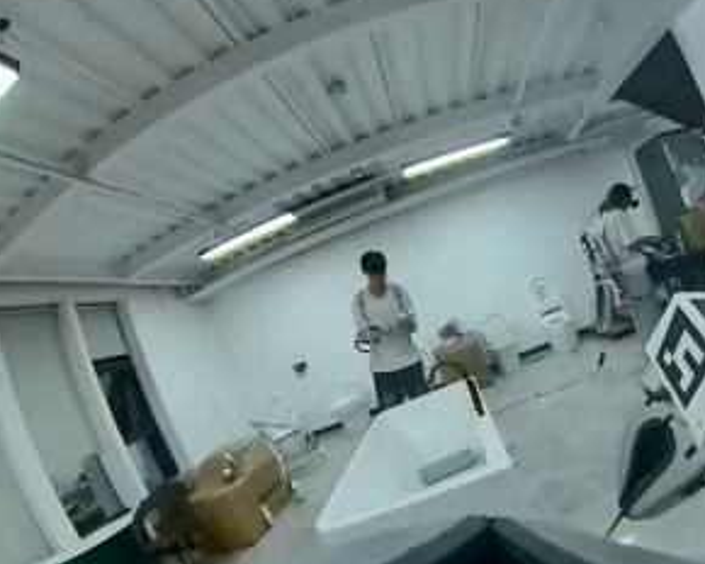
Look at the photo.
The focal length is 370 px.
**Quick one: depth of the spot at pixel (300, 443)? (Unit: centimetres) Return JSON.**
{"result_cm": 492.3}

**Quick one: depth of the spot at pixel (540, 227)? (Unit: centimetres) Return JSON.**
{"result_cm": 427.1}

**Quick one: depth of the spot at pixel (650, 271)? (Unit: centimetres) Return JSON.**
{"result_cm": 233.1}

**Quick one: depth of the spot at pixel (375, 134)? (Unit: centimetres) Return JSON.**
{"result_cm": 362.5}

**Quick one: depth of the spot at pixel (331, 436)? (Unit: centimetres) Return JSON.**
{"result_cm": 489.8}

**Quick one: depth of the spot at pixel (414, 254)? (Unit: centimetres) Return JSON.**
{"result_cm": 468.4}

